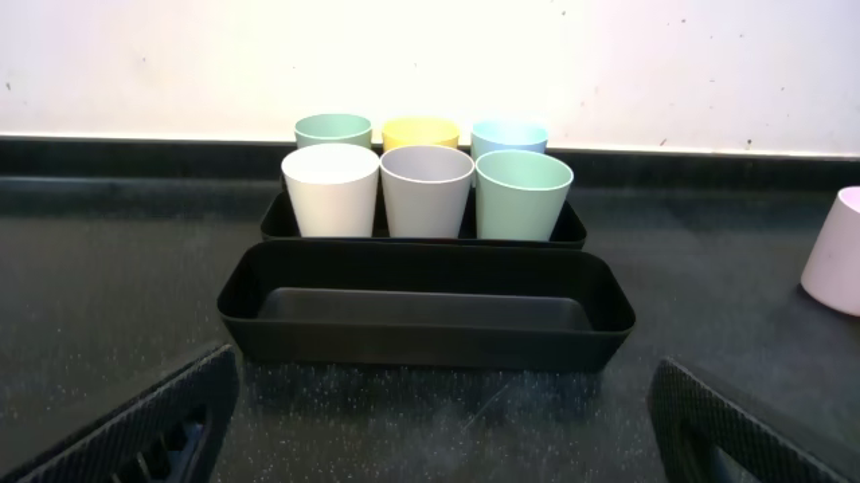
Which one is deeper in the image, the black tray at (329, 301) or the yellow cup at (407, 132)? the yellow cup
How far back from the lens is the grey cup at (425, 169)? 376 mm
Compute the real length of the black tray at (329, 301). 271 mm
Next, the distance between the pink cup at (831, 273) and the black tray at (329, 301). 411 mm
